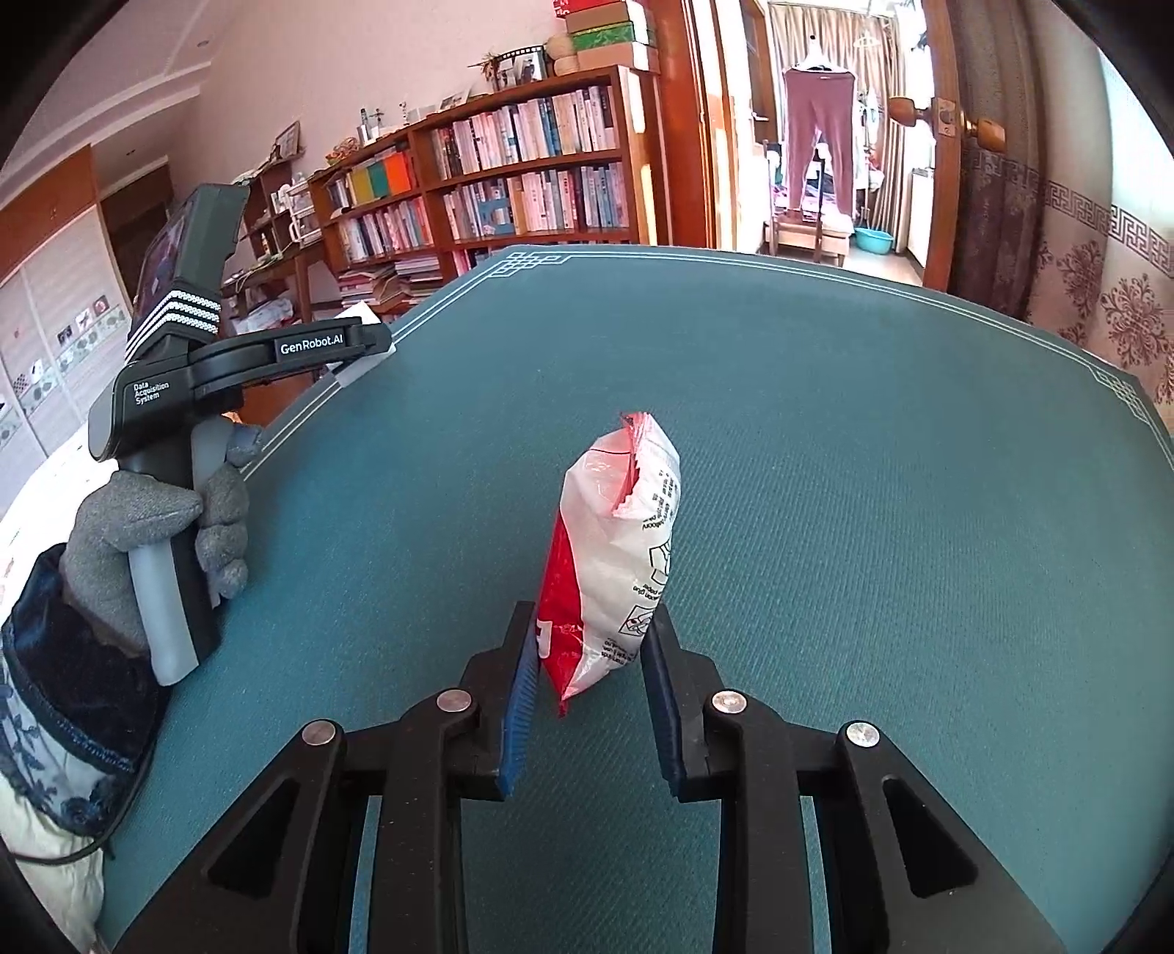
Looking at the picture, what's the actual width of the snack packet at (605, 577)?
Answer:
~0.027 metres
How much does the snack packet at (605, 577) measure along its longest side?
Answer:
~0.067 metres
